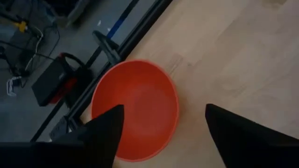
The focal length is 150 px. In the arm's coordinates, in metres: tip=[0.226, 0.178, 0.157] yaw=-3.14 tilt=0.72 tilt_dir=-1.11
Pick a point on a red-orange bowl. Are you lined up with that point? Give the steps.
Red-orange bowl: pixel (136, 109)
Where the gripper would land if it went straight down: (192, 122)
Gap right in the image ≈ -0.105 m
Gap up in the image ≈ 0.025 m
Image right, in the arm's axes = (cos(yaw), sin(yaw)) = (cos(-3.14), sin(-3.14)) = (-1.000, -0.002)
Image up, in the arm's axes = (-sin(yaw), cos(yaw)) = (0.002, -1.000)
Move = gap right × image right + gap up × image up = -0.105 × (-1.000, -0.002) + 0.025 × (0.002, -1.000) = (0.105, -0.025) m
Goal = tip + move = (0.226, 0.178) + (0.105, -0.025) = (0.331, 0.153) m
Distance to move = √(0.105² + (-0.025)²) = 0.108 m
Lined up (within 0.02 m)? 0.108 ≥ 0.02, so no
